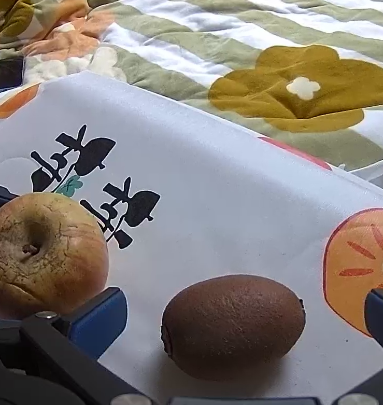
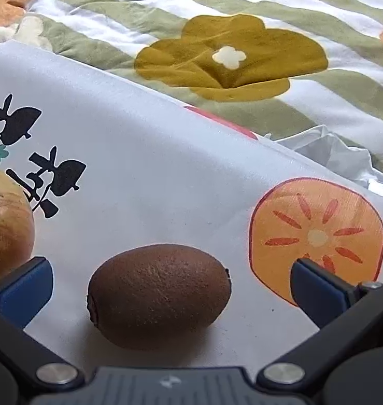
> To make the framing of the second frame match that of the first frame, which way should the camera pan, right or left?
left
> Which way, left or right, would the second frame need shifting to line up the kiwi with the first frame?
right
